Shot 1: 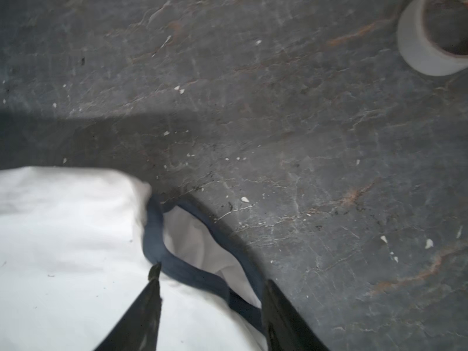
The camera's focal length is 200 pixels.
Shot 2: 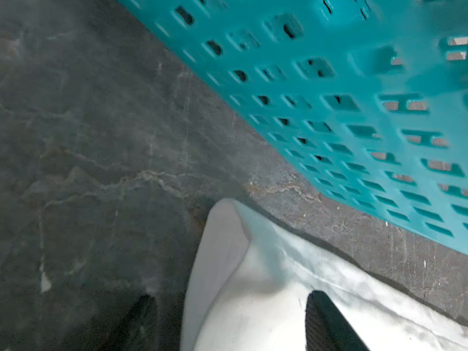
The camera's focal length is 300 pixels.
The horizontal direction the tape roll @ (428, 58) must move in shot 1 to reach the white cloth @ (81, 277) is left.
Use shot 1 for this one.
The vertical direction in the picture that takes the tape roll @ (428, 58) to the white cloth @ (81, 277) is down.
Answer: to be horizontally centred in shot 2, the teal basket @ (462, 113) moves left.
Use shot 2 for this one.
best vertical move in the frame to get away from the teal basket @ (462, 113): down
